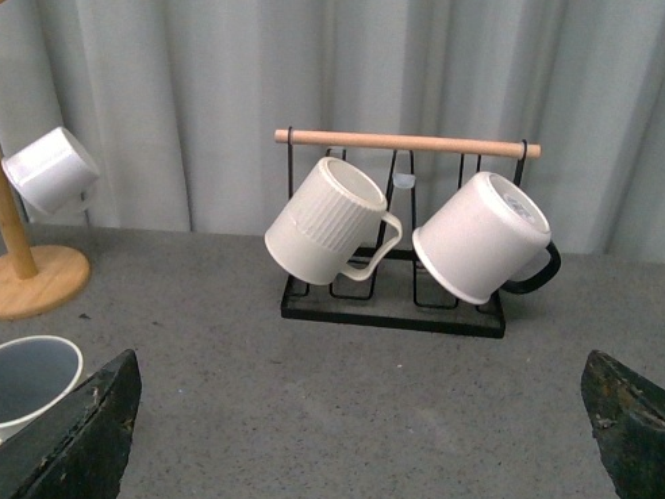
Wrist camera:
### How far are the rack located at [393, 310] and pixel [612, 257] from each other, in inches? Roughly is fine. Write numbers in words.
twelve inches

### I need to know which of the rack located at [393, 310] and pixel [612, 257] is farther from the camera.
pixel [612, 257]

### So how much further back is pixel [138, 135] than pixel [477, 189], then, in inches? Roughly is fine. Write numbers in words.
seven inches

